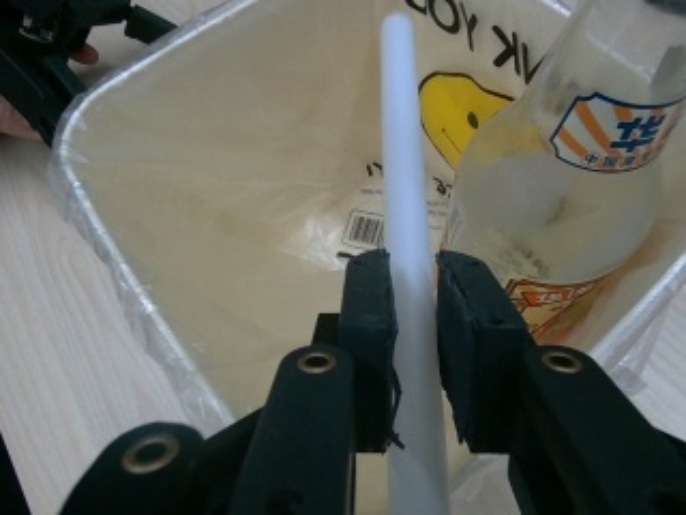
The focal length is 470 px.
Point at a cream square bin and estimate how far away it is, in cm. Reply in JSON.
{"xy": [213, 172], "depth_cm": 19.8}
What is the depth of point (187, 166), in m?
0.185
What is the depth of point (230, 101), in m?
0.183
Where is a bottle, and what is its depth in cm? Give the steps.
Pixel: (558, 194)
Edge pixels: (530, 85), (662, 188)
Size in the image = √((662 − 530)² + (188 − 85)²) = 167 px
Real size ≈ 4.5 cm
Depth = focal length × real size ÷ size in the image = 470 × 4.5 ÷ 167 = 12.7 cm
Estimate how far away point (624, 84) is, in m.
0.095
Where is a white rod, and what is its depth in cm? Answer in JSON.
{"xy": [419, 477], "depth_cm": 8.8}
